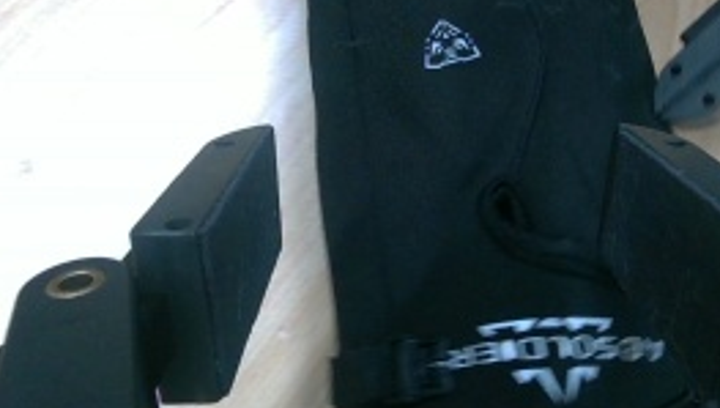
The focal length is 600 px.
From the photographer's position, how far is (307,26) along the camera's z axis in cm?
15.9

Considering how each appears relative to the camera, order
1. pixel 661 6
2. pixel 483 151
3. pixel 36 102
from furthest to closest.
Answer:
pixel 661 6 → pixel 36 102 → pixel 483 151

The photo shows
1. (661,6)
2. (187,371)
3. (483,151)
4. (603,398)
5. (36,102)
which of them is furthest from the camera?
(661,6)

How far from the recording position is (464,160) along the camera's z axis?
13.4cm

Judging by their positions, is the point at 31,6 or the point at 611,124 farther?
the point at 31,6

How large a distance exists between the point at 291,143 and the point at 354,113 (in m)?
0.024

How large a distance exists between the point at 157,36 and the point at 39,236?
6.2 cm

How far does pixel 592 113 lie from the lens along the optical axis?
0.446 ft

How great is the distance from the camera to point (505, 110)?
13.7cm

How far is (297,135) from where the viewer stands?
0.161 m

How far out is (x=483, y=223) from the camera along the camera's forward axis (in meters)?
0.127

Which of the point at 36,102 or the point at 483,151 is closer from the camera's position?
the point at 483,151

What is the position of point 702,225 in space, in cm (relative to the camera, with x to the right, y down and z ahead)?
(4.4, 0.3, 7.4)

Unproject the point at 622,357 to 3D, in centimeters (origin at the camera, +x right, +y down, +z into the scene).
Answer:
(4.8, 2.8, 10.6)

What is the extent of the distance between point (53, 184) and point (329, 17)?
8.0cm

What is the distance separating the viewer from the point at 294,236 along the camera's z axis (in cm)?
15.1

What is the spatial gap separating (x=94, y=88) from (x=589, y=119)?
126mm

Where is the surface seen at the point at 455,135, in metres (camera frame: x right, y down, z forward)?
(0.022, -0.016, 0.136)

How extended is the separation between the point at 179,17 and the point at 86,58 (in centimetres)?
2.7

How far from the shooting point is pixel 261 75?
16.7 cm

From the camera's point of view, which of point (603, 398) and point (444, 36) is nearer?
point (603, 398)

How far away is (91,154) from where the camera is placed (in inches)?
6.04

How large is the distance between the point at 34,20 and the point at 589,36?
0.488 feet
